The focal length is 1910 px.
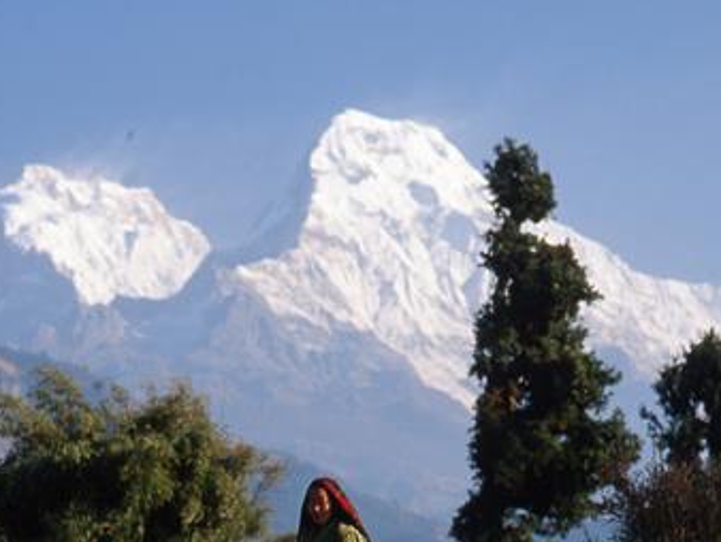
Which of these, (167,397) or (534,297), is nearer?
(167,397)

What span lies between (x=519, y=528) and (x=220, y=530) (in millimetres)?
13379

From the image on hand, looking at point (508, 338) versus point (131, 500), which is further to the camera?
point (508, 338)

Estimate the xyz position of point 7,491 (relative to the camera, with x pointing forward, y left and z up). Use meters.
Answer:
(25.92, 4.81, -3.01)

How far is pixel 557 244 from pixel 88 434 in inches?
643

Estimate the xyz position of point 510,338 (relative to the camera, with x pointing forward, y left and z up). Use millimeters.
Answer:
(38180, -3001, -1341)

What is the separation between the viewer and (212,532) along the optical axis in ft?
83.9

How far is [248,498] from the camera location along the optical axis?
26.7m

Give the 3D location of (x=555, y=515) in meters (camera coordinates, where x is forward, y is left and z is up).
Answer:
(38.07, -3.88, -4.86)

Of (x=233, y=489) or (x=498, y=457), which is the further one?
(x=498, y=457)

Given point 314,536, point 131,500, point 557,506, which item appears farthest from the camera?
point 557,506

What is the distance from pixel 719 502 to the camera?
22.3 meters

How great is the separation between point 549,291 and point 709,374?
4333 millimetres

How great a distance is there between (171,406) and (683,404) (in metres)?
16.9

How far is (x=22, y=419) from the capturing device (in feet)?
87.9

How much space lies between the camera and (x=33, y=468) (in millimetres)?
25858

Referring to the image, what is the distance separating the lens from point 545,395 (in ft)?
125

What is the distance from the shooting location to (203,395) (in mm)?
27335

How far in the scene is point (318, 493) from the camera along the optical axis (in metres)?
12.7

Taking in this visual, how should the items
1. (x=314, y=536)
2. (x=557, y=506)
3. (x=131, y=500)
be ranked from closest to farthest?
(x=314, y=536)
(x=131, y=500)
(x=557, y=506)

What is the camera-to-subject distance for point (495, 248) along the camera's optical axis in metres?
39.3

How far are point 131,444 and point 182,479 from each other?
3.21 feet

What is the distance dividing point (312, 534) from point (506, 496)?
84.5 ft
